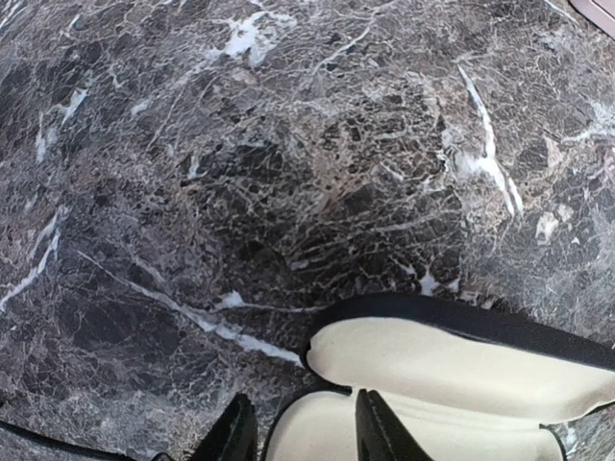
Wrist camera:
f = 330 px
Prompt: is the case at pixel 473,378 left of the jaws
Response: No

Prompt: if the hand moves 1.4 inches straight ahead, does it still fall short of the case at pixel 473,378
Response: No

